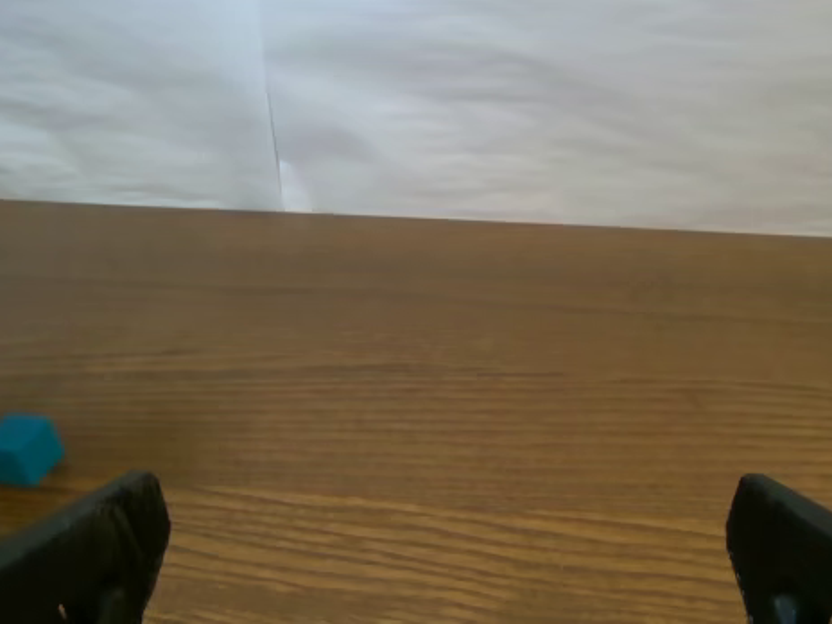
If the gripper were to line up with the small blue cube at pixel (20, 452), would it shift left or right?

Left.

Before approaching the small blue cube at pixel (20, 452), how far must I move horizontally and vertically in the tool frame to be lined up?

Left by 227mm; down by 139mm.

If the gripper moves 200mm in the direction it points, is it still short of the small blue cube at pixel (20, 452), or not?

No.

